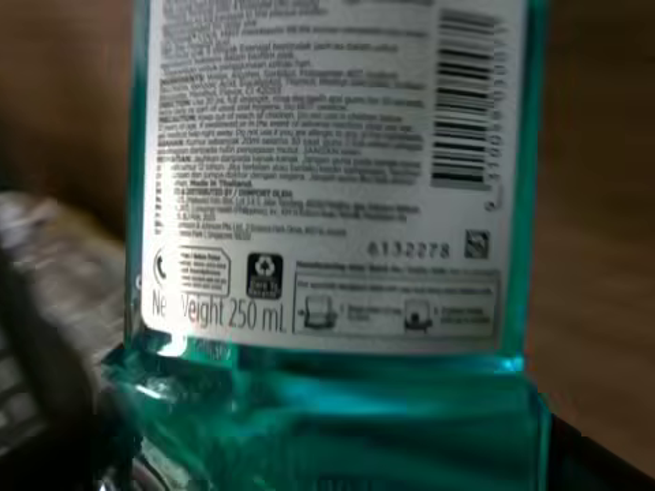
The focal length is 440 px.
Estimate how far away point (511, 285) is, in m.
0.067
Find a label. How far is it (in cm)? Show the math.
Pixel: (333, 104)
Edge pixels: (147, 169), (515, 178)
Apparent size = sqrt((515 - 147)^2 + (178 - 169)^2) = 368 px
True size ≈ 5.6 cm
Distance = focal length * true size / apparent size = 440 * 5.6 / 368 = 6.7 cm
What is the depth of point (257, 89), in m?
0.064
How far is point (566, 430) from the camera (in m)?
0.071
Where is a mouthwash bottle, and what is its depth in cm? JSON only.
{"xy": [321, 375], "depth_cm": 6.5}
